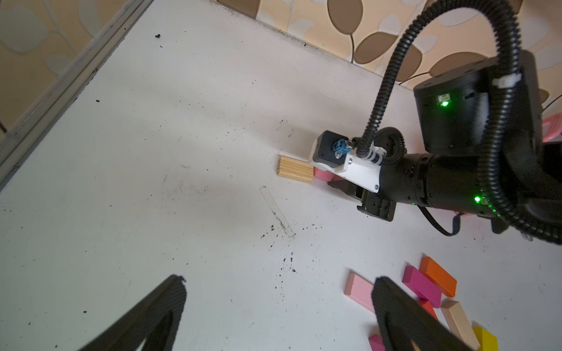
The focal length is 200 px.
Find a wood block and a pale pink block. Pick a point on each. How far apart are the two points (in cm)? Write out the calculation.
Wood block: pixel (295, 170), depth: about 32.2 cm
Pale pink block: pixel (358, 288), depth: about 27.8 cm
Gap across the image: about 18.0 cm
Depth gap = 32.2 - 27.8 = 4.4 cm
Total distance = sqrt(gap across the image^2 + depth gap^2) = sqrt(18.0^2 + 4.4^2) = 18.5 cm
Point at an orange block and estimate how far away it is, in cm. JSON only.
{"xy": [430, 268], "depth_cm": 32.7}
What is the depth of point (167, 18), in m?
0.387
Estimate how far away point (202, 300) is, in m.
0.233
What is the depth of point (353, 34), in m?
0.495
